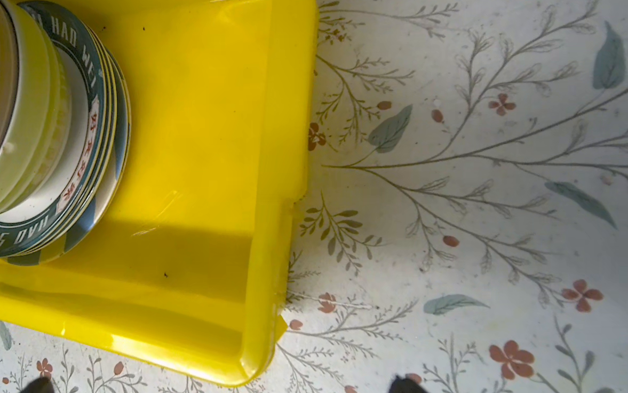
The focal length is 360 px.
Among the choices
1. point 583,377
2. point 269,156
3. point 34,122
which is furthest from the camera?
point 583,377

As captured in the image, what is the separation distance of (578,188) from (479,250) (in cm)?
5.6

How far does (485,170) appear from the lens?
238 millimetres

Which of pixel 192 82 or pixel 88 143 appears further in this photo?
pixel 192 82

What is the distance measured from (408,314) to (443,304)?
19 mm

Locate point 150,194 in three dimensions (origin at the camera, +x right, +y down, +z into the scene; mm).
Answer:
(-130, -2, 263)

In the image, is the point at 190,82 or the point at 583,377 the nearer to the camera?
the point at 583,377

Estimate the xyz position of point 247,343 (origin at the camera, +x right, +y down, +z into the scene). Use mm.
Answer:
(-29, 58, 150)

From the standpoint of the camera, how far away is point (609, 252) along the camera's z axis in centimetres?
22.6

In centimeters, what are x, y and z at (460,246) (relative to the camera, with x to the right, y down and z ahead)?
(8.0, 2.7, 23.5)

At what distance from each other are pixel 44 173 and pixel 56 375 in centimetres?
17.0

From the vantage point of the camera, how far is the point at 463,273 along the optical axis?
23.3 centimetres

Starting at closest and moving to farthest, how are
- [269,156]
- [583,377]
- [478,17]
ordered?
[269,156]
[583,377]
[478,17]

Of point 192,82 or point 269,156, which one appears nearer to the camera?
point 269,156

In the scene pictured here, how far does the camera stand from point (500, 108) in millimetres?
241

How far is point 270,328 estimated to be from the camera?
0.153 meters

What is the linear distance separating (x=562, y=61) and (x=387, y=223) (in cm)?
12.5

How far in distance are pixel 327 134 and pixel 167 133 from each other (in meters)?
0.123

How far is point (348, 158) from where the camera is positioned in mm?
250

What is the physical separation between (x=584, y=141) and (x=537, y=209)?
0.040 metres

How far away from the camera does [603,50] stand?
23.7 centimetres

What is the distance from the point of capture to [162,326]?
0.169 metres

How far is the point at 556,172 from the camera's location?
23.3 cm
